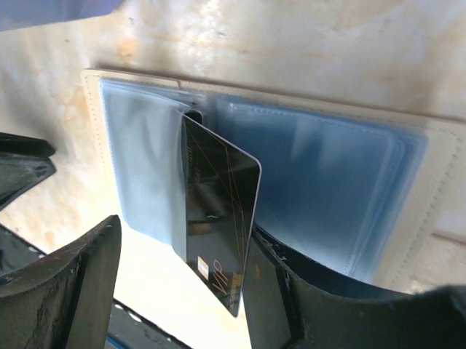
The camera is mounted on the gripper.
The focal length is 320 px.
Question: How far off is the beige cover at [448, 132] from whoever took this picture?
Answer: 9.4 cm

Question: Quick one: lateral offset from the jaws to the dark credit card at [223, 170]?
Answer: 1.8 cm to the right

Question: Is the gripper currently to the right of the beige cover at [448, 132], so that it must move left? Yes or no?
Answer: no

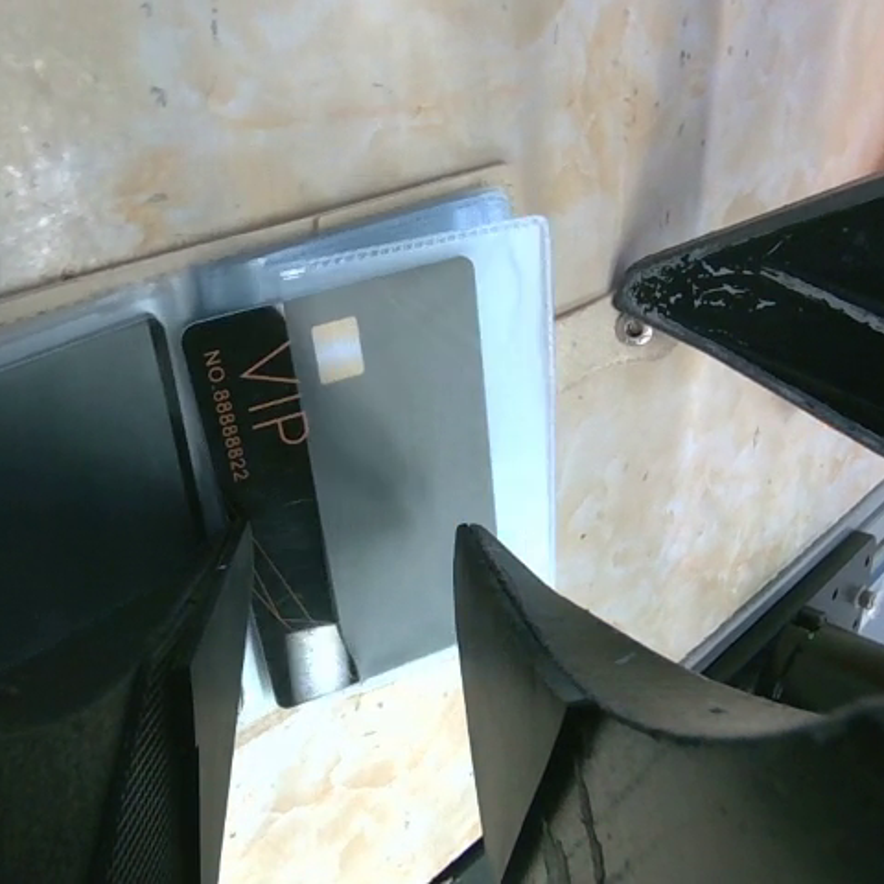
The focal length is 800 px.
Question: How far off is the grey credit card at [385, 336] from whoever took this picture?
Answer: 15.5 cm

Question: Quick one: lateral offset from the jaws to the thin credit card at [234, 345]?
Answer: 1.9 cm to the left

